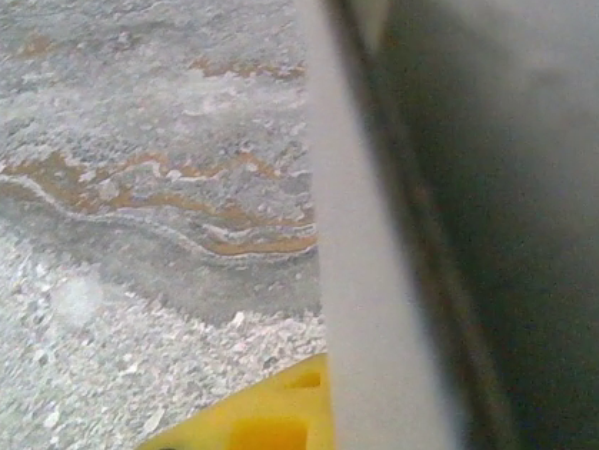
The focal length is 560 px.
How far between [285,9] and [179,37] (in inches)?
1.27

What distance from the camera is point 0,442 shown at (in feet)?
0.448

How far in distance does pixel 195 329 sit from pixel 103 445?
3.2 cm

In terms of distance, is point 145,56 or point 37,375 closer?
point 37,375

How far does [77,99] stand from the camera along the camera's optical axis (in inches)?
6.23

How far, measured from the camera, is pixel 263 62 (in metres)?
0.161

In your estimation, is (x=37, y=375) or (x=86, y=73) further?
(x=86, y=73)

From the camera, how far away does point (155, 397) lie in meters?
0.138

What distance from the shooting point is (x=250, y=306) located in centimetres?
14.3

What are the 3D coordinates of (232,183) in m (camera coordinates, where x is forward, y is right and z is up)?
(0.151, -0.018, 0.011)

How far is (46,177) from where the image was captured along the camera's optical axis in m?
0.152

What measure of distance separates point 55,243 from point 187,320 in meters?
0.040

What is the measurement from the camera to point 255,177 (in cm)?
15.2

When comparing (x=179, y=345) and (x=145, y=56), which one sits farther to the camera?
(x=145, y=56)

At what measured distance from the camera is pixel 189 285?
0.145 metres

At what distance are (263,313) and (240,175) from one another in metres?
0.037

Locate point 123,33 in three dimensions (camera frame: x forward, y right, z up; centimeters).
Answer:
(16.3, -5.1, 5.6)

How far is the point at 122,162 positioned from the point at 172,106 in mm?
20

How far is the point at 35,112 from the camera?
0.157 metres

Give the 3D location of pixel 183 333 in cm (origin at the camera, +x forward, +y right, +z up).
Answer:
(14.2, -2.8, -2.6)
